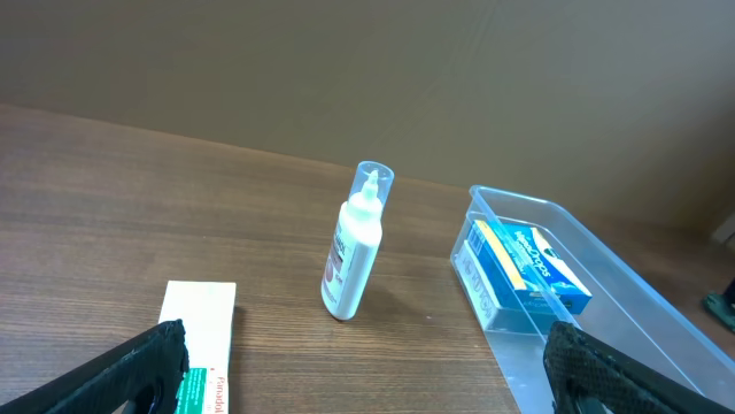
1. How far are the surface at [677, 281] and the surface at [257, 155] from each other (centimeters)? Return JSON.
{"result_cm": 70.3}
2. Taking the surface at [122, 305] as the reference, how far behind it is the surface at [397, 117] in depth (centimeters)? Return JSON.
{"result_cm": 30.6}
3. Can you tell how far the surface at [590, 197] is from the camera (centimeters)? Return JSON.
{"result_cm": 73.6}
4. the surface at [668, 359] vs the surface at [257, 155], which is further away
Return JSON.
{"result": "surface at [257, 155]"}
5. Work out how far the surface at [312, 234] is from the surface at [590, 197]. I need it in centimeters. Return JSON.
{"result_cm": 59.1}
